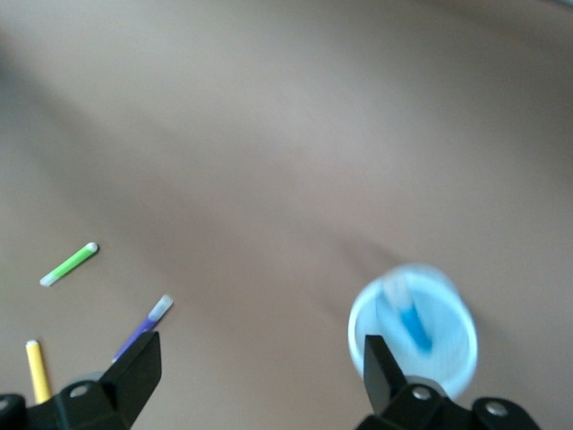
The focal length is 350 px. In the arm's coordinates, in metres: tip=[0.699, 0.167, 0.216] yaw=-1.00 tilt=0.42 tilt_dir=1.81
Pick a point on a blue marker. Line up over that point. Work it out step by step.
Blue marker: at (397, 291)
Spot straight below the gripper: (356, 276)
Offset right in the picture ≈ 0.048 m
Offset up in the picture ≈ 0.005 m (measured parallel to the ground, though from here the point appears below the landing spot)
Picture right, in the arm's axes = (cos(yaw), sin(yaw)) = (cos(-1.00), sin(-1.00)) = (0.540, -0.841)
Picture up, in the arm's axes = (-sin(yaw), cos(yaw)) = (0.841, 0.540)
Move = offset right × picture right + offset up × picture up = 0.048 × (0.540, -0.841) + 0.005 × (0.841, 0.540) = (0.030, -0.038) m
Goal = tip + move = (0.699, 0.167) + (0.030, -0.038) = (0.729, 0.129) m
Length of the move = √(0.030² + (-0.038)²) = 0.048 m
Lined up before the move (within 0.02 m)? 0.048 ≥ 0.02, so no
